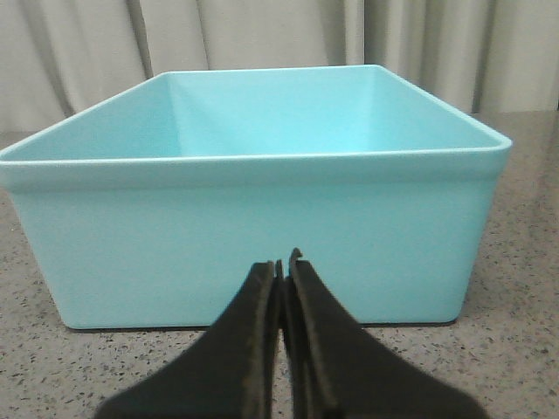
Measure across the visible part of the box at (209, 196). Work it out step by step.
Real span ≈ 21.8 cm
Opposite edges: (13, 200), (492, 192)
Span in the image = √((492 - 13)² + (200 - 192)²) = 479 px
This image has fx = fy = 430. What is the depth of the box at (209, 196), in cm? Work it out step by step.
Distance from the camera = focal length · real span / span in the image = 430 · 21.8 / 479 = 19.6 cm
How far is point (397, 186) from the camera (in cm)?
19.1
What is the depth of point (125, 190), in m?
0.195
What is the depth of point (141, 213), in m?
0.201
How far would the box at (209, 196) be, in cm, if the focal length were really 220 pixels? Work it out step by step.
Distance from the camera = focal length · real span / span in the image = 220 · 21.8 / 479 = 10.0 cm
